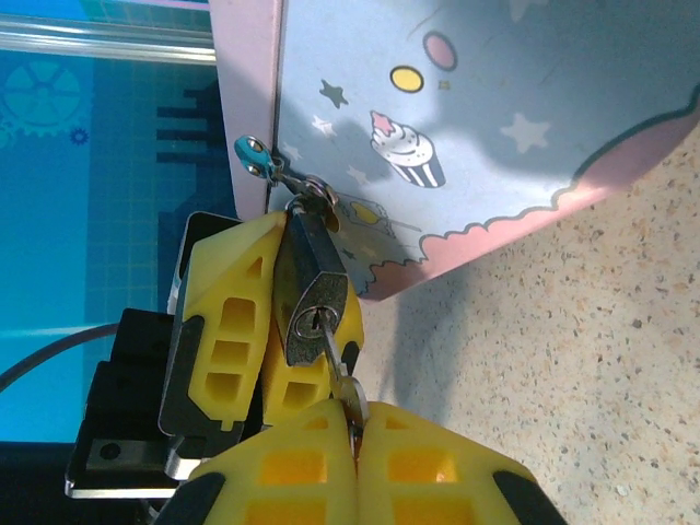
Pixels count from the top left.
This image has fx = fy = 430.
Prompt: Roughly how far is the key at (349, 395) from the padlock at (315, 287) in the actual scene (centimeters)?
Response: 2.7 cm

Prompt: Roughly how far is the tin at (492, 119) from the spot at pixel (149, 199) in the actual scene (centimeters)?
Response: 77.3 cm

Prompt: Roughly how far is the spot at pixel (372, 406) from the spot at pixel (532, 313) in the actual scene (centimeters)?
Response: 14.7 cm

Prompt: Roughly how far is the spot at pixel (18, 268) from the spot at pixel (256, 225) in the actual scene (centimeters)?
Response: 74.4 cm

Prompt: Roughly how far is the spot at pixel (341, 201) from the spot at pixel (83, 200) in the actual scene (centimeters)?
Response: 74.9 cm

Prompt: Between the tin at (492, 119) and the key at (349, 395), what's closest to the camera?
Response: the tin

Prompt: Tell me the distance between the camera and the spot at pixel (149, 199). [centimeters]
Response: 73.6 cm

